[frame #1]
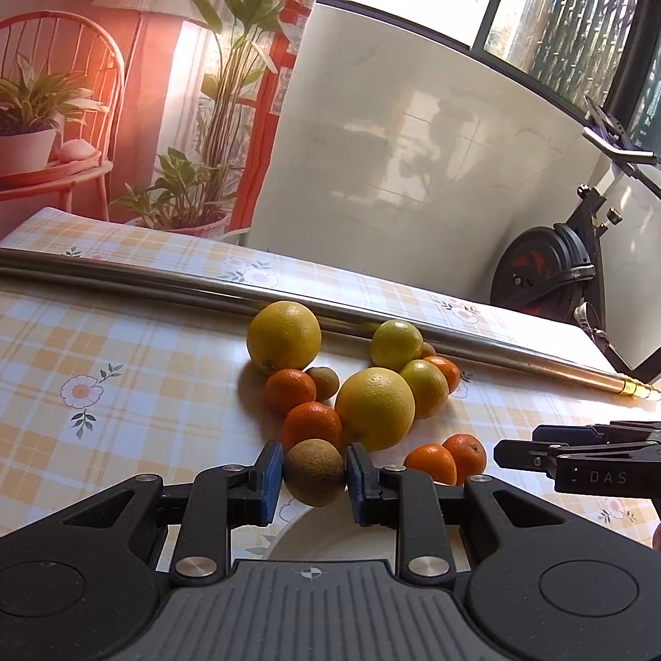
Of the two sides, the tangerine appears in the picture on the right.
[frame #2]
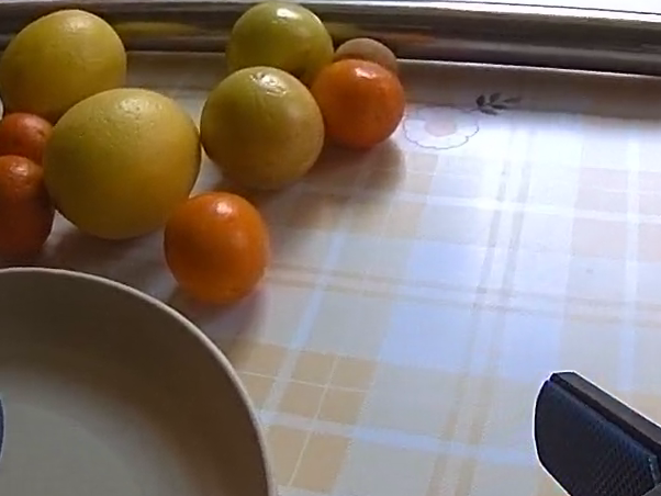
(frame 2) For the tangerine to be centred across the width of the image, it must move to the right.
